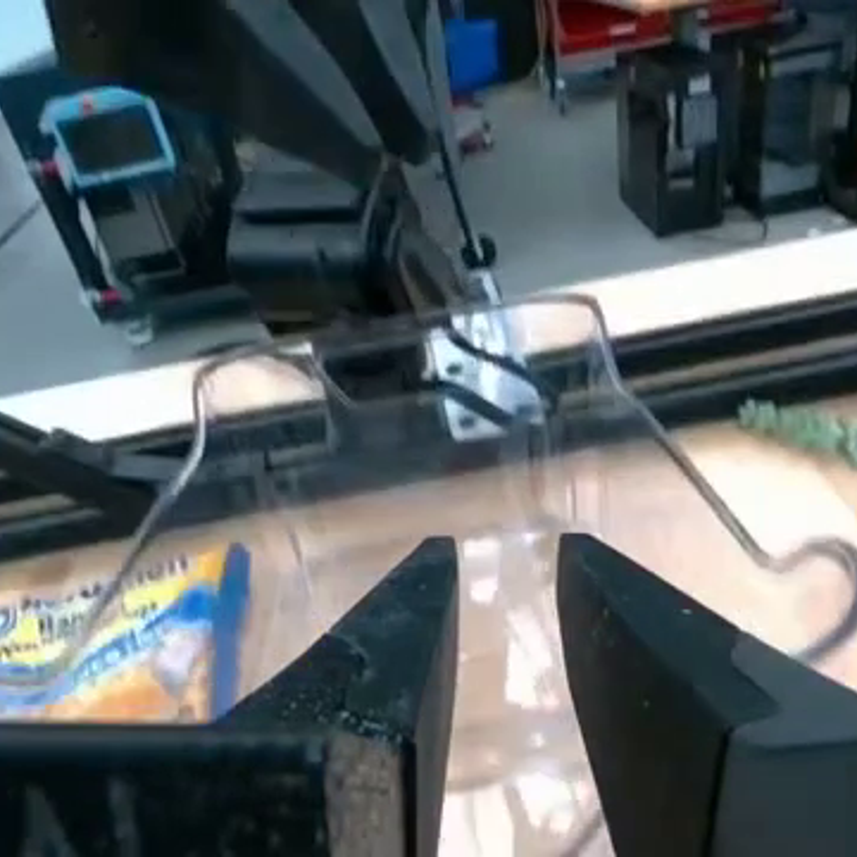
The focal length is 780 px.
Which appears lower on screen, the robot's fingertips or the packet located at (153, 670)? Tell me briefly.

The packet located at (153, 670) is lower in the picture.

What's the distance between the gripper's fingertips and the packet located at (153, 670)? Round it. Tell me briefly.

Straight-line range from the fingertips to the packet: 0.23m.

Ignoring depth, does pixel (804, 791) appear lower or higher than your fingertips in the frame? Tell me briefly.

In the frame, pixel (804, 791) appears lower than the fingertips.

